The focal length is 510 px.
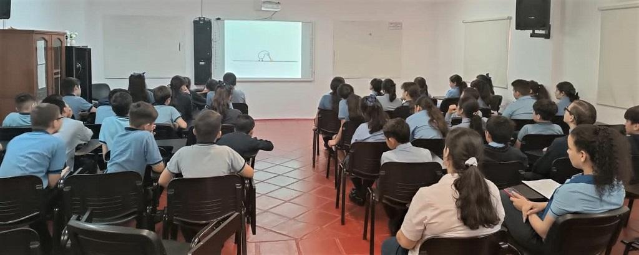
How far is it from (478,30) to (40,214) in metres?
7.39

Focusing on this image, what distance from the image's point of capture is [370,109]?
13.8ft

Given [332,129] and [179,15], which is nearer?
[332,129]

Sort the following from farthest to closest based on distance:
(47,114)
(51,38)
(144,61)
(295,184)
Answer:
(144,61) > (51,38) > (295,184) > (47,114)

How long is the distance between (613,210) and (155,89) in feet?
13.5

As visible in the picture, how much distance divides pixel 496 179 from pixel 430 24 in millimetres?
7400

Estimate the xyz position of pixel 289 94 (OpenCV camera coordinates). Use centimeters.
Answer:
(-59, -64, 989)

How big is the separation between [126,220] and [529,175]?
2.79 m

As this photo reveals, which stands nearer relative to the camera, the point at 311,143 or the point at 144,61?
the point at 311,143

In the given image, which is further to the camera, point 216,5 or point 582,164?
point 216,5

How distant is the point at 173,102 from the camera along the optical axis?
5.82 meters

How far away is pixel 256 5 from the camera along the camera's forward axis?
30.8ft

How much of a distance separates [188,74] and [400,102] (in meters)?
4.62

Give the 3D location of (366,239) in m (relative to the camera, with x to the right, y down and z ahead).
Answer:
(0.35, 0.83, 3.78)

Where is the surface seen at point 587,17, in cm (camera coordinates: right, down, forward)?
(327, -134, 620)

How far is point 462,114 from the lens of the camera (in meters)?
4.52

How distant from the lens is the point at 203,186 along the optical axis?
2.88 metres

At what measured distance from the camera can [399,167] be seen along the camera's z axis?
3.35 metres

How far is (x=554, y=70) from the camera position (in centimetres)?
676

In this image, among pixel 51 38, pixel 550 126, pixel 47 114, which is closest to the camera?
pixel 47 114

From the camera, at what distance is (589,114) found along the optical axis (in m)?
3.75

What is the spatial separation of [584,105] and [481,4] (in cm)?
510

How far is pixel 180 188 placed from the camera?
2867 millimetres
